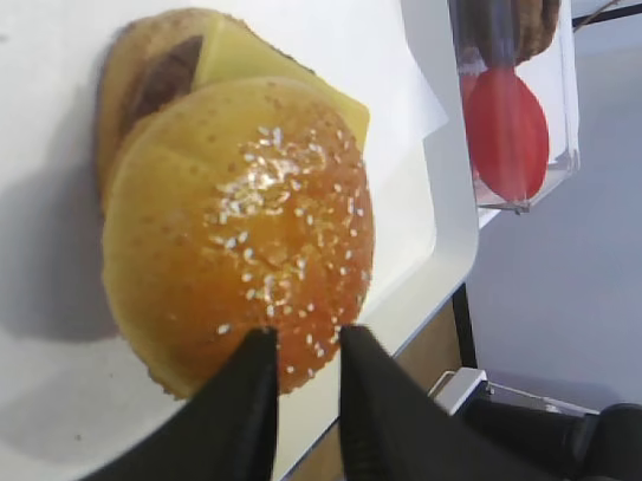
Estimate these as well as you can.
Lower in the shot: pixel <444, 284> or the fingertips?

the fingertips

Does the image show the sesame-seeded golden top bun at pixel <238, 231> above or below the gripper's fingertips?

above

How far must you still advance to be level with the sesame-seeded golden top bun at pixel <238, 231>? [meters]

0.023

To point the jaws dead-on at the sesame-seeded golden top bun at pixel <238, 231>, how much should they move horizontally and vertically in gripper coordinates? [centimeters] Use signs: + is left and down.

(1.6, -2.7)

